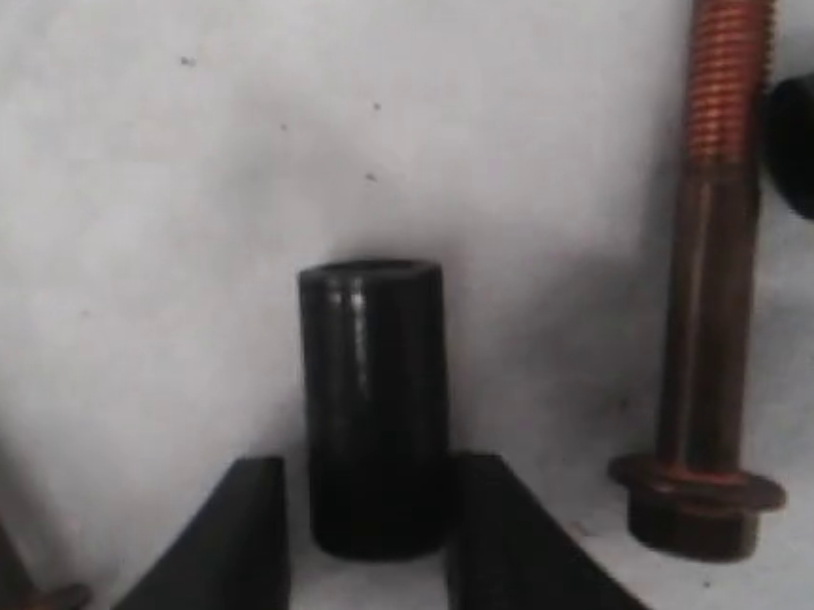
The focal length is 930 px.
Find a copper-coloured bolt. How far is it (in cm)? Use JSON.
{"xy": [694, 499], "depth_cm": 11.0}
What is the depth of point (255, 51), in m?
0.120
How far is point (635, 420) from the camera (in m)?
0.126
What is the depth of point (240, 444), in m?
0.125
